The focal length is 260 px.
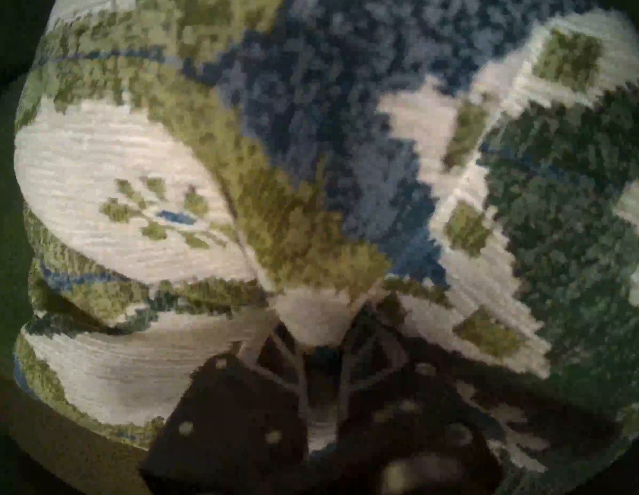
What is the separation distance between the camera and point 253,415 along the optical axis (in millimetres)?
62

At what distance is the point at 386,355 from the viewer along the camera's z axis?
0.084m

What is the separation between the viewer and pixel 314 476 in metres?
0.048

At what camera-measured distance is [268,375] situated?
0.076m

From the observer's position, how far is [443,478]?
4.3 cm

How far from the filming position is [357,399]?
66 millimetres

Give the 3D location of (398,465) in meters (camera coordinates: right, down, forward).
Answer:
(0.016, 0.045, 0.047)

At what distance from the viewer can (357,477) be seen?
0.151 ft

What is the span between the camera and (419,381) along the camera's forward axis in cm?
7.0

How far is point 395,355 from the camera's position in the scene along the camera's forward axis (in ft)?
0.275

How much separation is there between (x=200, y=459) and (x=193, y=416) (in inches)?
0.55

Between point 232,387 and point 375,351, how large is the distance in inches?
1.90

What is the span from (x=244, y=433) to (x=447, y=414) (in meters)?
0.050

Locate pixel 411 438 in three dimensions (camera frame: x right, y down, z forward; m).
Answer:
(0.020, 0.043, 0.052)

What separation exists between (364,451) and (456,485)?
21 millimetres

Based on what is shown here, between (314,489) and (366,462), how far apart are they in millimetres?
12

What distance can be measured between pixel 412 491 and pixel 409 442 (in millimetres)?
11

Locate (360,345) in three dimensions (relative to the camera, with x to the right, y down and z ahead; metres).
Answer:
(0.015, 0.037, 0.096)
